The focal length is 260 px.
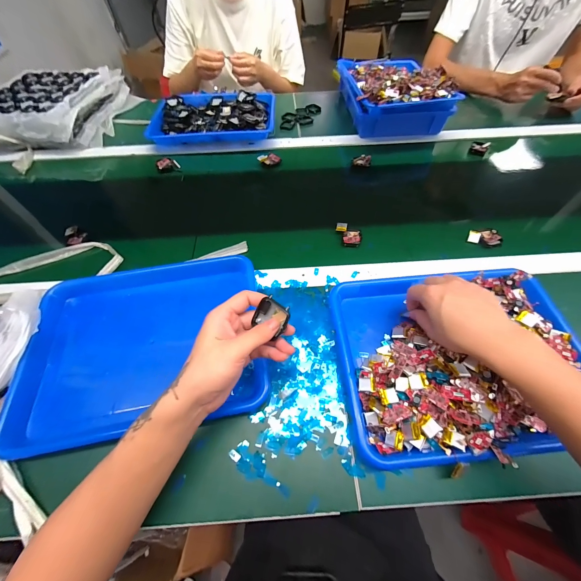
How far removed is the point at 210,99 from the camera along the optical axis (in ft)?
2.437

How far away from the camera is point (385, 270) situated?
452 mm

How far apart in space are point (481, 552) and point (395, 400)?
843 millimetres

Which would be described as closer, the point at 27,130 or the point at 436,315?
the point at 436,315

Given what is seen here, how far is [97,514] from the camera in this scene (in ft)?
0.723

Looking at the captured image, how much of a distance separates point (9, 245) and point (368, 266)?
1017mm

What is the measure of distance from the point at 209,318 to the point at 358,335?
9.03 inches

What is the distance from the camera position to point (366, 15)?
5.928ft

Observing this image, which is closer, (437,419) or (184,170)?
(437,419)

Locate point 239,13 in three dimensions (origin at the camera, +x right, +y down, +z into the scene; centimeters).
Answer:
(-15.5, -83.7, 77.7)

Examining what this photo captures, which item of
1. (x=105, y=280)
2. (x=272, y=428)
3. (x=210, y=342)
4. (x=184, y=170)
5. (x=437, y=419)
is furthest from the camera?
(x=184, y=170)

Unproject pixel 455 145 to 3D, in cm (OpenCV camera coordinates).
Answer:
(66.7, -58.7, 104.1)

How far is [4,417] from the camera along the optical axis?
0.320 metres

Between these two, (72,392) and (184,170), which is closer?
(72,392)

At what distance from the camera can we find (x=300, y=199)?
27.55 inches

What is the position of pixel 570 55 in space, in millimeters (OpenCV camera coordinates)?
(881, -740, 809)

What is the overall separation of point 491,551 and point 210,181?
1230mm

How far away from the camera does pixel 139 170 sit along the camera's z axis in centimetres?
78.6

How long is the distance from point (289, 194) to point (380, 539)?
721 mm

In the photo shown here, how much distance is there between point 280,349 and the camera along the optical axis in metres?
0.280

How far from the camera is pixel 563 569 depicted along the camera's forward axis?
56.1 centimetres

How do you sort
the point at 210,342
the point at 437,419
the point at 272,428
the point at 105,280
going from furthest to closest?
the point at 105,280
the point at 272,428
the point at 437,419
the point at 210,342

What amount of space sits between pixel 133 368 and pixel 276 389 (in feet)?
0.824
